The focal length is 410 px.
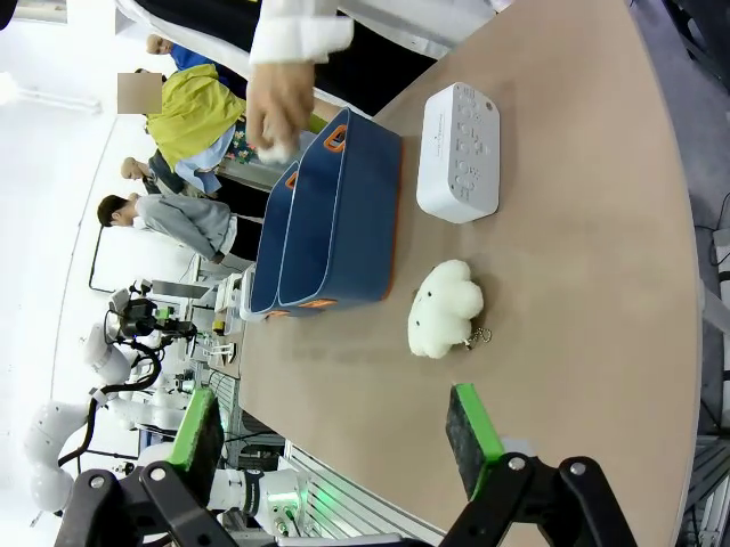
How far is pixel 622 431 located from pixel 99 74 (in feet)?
18.703

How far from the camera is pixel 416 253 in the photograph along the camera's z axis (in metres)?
0.507

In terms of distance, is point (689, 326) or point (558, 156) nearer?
point (689, 326)

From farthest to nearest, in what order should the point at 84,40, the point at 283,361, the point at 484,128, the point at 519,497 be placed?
1. the point at 84,40
2. the point at 283,361
3. the point at 484,128
4. the point at 519,497

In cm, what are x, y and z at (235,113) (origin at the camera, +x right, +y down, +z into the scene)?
(-63.2, -81.7, 182.9)

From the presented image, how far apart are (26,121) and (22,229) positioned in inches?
61.15

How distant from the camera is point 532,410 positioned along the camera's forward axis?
310 millimetres

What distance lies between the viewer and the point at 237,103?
71.81 inches

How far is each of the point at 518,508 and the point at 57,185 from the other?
5.917 metres

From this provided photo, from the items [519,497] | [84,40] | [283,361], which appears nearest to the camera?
[519,497]

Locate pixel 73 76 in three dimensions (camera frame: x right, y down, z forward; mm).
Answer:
(-3695, -2590, 3821)

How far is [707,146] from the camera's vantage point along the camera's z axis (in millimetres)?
959

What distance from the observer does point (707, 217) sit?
0.963 meters

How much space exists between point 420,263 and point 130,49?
4.894 metres

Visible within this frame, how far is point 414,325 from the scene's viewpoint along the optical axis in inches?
16.22

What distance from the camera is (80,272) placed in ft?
14.233

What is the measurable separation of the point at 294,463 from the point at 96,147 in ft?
17.814

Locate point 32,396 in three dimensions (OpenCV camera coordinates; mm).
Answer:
(-4033, 1388, 3694)

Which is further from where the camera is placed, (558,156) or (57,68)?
(57,68)

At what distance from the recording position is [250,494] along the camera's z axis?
37.78 inches

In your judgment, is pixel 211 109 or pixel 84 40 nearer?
pixel 211 109

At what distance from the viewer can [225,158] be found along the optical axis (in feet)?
6.856

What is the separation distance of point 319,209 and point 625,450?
1.976 feet
